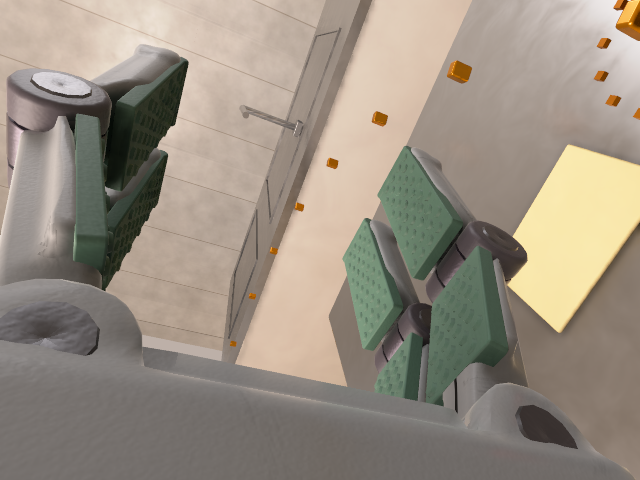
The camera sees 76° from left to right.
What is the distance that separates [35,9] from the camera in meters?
2.292

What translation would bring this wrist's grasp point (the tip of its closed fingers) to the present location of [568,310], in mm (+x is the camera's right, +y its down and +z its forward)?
(241, 79, 249)

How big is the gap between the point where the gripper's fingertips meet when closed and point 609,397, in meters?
0.343

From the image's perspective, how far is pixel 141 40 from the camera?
95.47 inches

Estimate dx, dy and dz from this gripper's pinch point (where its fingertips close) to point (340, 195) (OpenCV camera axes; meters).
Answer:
(0.102, -0.178, 1.649)

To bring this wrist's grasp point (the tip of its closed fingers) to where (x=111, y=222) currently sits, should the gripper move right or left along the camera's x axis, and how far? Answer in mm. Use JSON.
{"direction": "left", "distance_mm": 35}

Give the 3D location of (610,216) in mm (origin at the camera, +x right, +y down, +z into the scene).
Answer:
(257, -21, 364)

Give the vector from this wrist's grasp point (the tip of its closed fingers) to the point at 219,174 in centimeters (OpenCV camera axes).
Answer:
(-67.5, -43.5, 268.9)

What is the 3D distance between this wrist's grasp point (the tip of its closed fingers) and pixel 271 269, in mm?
1771

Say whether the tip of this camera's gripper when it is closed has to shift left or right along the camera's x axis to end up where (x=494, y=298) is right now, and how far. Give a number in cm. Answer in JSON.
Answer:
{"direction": "right", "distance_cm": 4.5}

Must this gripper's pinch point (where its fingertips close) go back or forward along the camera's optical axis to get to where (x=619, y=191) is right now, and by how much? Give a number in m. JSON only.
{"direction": "forward", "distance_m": 0.234}

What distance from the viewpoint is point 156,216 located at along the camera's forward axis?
9.439ft

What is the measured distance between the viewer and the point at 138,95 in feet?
0.277

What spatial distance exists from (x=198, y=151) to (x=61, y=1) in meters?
1.071

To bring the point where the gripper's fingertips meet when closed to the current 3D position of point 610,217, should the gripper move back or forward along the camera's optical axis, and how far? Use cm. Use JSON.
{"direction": "forward", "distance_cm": 23.6}

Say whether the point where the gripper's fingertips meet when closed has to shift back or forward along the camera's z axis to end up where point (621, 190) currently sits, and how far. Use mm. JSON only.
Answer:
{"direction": "forward", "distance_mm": 233}

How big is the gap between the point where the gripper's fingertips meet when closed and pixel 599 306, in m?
0.349

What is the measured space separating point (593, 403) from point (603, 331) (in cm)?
5.9

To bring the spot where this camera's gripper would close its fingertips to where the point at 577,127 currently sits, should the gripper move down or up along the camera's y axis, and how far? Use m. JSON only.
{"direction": "up", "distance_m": 0.104}

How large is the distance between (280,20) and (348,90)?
120.5 cm
